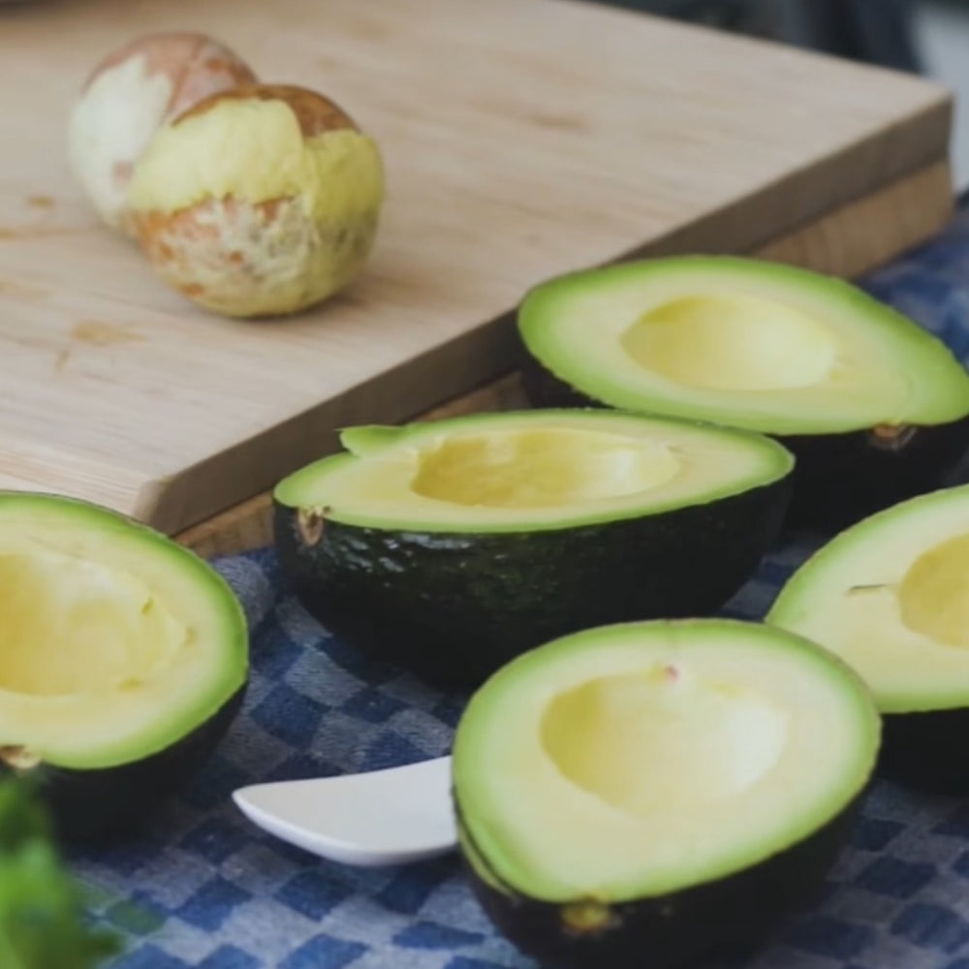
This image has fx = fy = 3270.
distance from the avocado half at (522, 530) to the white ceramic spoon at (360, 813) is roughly 6.7 centimetres
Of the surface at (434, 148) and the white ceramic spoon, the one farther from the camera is the surface at (434, 148).
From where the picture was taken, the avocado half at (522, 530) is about 65.2 centimetres away.
